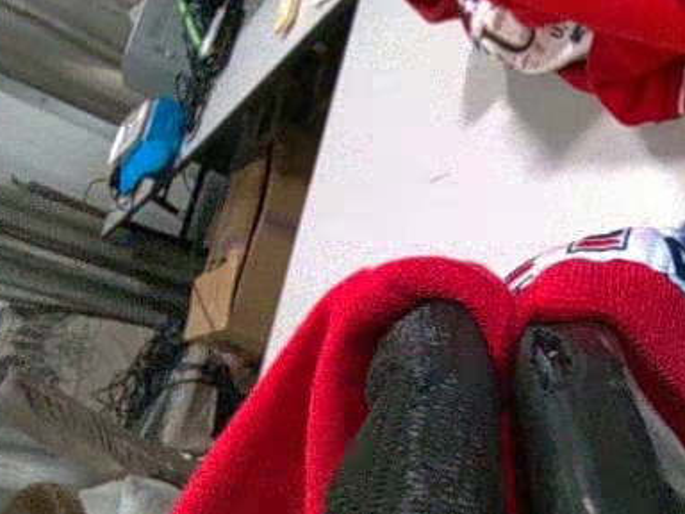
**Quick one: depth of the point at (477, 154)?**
~54.0 cm.

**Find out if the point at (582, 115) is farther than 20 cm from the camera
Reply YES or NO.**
YES.

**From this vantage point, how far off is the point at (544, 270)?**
~9.3 cm.

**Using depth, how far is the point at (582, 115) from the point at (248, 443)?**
~39.2 cm.

